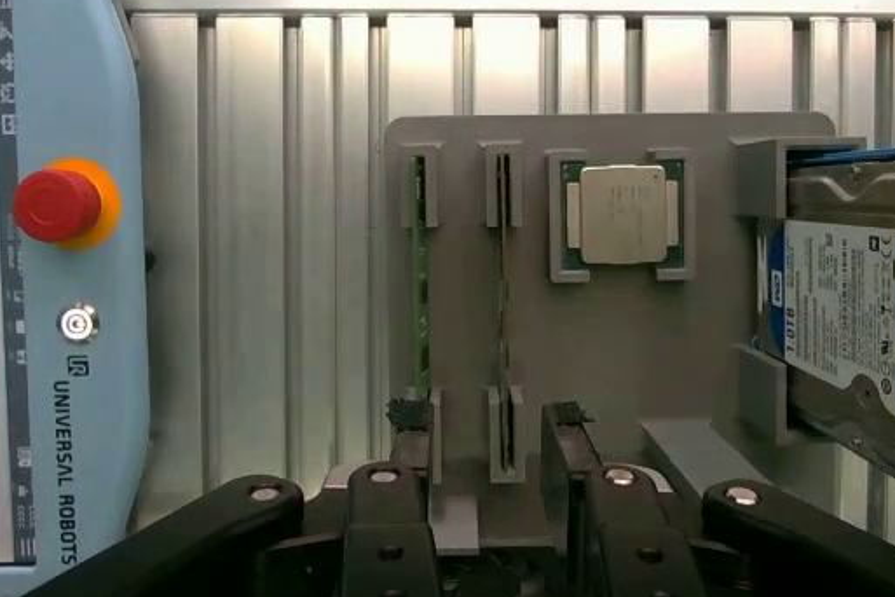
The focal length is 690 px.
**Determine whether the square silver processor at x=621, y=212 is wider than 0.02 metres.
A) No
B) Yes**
B

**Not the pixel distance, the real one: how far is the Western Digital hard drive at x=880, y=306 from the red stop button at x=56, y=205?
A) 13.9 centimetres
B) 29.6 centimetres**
B

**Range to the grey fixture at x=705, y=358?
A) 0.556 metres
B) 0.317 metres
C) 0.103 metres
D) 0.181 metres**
B

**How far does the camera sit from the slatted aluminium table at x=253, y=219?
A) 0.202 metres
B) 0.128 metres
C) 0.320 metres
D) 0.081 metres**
C

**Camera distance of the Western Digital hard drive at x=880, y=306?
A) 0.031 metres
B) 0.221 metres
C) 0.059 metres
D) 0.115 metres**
B

